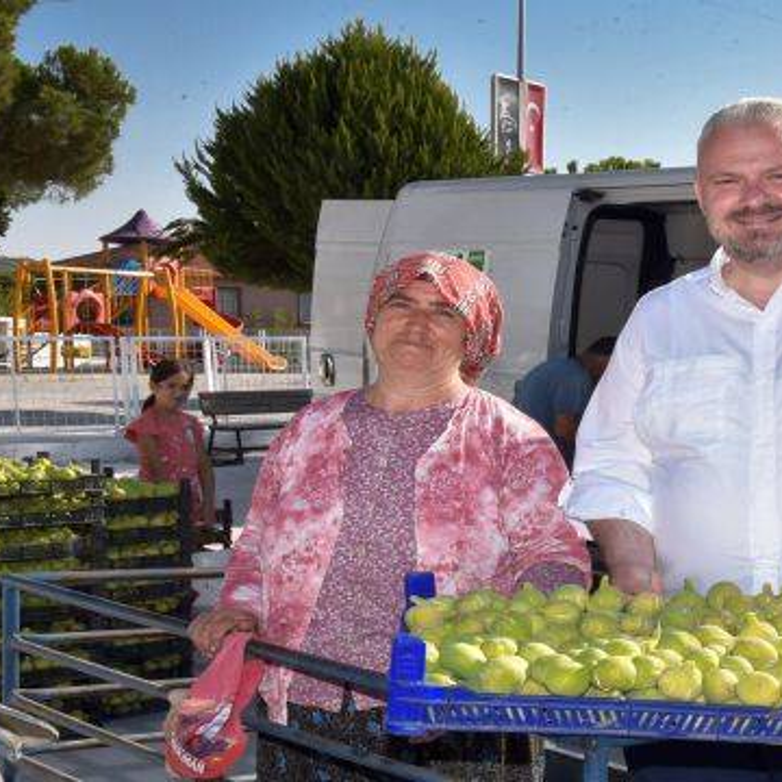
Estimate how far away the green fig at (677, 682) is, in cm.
214.1
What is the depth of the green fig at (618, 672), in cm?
215.0
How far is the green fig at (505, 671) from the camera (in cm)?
211.9
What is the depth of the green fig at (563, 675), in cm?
213.3
